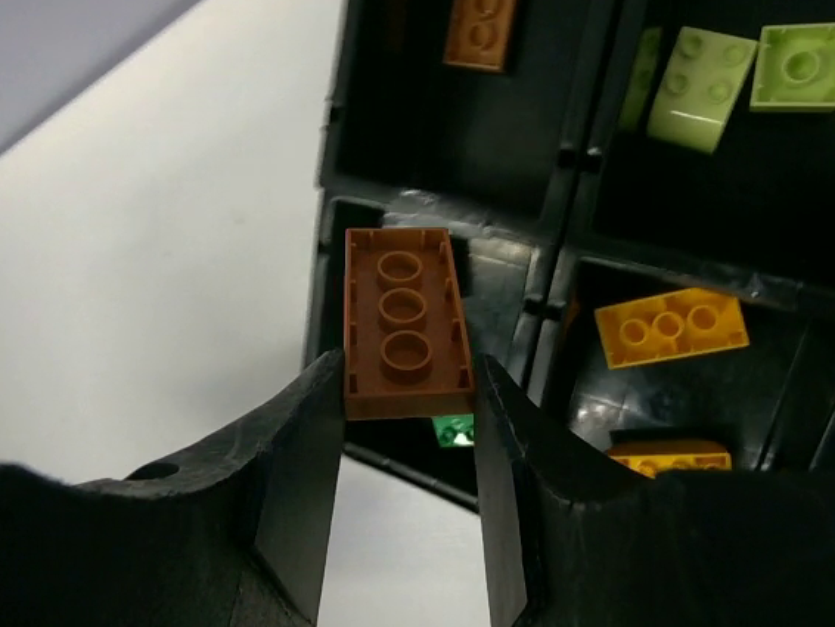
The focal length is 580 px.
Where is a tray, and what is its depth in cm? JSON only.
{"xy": [584, 167], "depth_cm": 22.2}
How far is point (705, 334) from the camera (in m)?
0.269
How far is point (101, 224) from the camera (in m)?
0.471
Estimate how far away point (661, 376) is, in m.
0.302
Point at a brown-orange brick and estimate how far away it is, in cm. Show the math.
Pixel: (406, 322)
Edges: (344, 324), (465, 321)
Span in the image = sqrt((465 - 344)^2 + (324 - 321)^2) = 121 px
True span ≈ 3.2 cm
Distance from the camera = focal length * true span / span in the image = 580 * 3.2 / 121 = 15.3 cm
